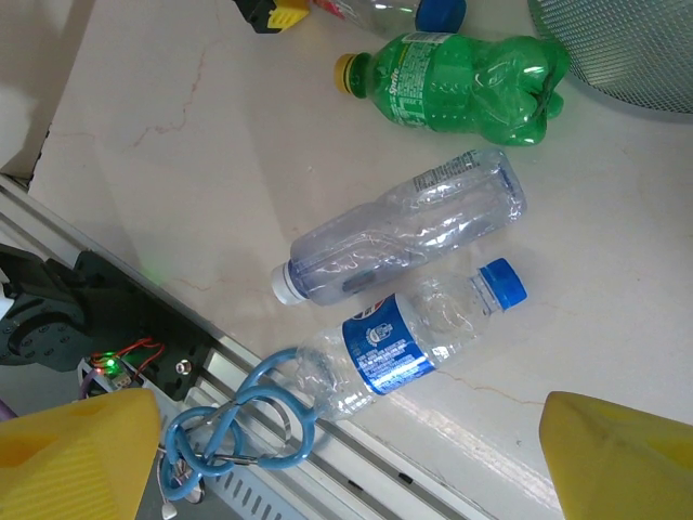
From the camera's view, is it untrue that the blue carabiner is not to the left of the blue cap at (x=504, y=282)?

Yes.

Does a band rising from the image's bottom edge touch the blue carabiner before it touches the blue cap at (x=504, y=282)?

Yes.

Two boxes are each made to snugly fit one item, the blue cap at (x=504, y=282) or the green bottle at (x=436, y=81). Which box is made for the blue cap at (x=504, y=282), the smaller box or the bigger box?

The smaller box.

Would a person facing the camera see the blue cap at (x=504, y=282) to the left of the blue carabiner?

Yes.

